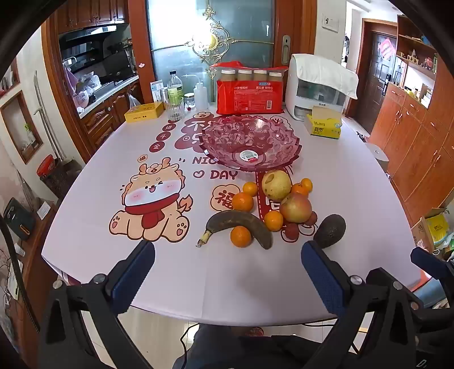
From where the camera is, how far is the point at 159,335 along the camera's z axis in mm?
682

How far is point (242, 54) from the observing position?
634 millimetres

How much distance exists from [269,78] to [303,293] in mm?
742

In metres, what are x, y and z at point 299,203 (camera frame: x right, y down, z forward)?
(0.142, 0.020, 0.317)

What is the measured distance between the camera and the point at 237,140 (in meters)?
0.549

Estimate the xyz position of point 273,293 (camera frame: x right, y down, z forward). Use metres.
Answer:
(0.085, 0.181, 0.265)

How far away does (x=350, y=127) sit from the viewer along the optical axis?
2.213 feet

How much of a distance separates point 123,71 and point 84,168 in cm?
184.7

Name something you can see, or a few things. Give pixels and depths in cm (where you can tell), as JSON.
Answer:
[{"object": "small orange tangerine", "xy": [240, 236], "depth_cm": 31.1}, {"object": "empty pink cut-glass bowl", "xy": [250, 142]}, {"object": "pale printed worktop", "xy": [85, 226], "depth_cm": 34.9}, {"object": "dark avocado", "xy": [330, 231], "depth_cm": 29.3}, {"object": "red-yellow apple", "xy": [295, 207], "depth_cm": 31.6}]

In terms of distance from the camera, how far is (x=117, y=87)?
1378 millimetres

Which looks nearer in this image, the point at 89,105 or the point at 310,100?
the point at 310,100

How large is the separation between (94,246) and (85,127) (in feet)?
4.412

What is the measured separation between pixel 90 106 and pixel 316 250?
179.2 centimetres

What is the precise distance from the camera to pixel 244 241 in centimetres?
31.1

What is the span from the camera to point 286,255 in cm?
31.3

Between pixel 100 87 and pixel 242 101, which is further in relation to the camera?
pixel 100 87

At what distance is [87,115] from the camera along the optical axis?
41.78 inches

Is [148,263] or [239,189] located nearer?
[148,263]
